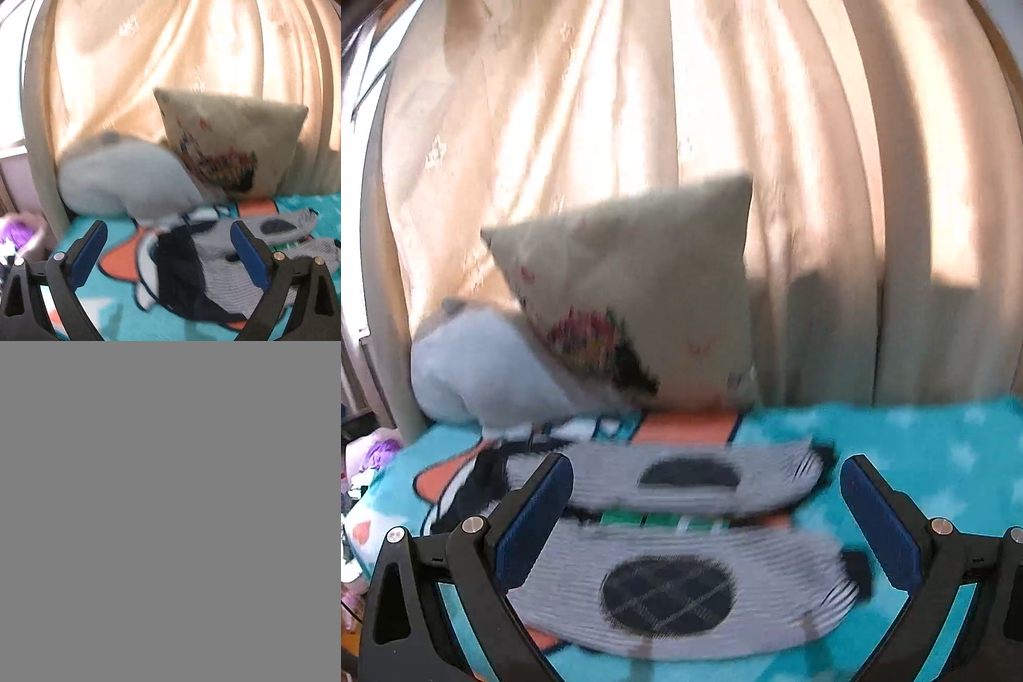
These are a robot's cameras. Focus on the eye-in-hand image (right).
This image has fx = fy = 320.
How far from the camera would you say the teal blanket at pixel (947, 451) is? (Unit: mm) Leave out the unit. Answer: 278
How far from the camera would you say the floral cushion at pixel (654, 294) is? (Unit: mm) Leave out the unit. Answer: 340
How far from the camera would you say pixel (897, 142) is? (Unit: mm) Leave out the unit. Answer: 284
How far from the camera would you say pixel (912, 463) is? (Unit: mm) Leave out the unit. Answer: 281
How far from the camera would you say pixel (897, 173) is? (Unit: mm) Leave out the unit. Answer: 301
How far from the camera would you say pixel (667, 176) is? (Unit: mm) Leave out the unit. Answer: 379
